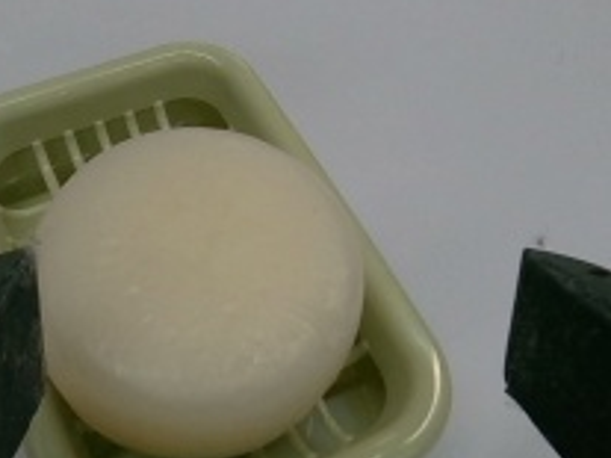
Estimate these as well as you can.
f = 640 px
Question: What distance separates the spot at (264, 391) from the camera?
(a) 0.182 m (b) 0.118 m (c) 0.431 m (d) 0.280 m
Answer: b

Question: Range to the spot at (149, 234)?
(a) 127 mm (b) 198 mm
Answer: a

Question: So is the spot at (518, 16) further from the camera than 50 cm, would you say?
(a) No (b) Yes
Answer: a

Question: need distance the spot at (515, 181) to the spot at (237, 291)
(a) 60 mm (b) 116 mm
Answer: b

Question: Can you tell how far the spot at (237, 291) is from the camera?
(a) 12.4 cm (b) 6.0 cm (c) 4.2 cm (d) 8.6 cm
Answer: a

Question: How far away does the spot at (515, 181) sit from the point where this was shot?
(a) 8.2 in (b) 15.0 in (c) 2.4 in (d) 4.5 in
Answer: a

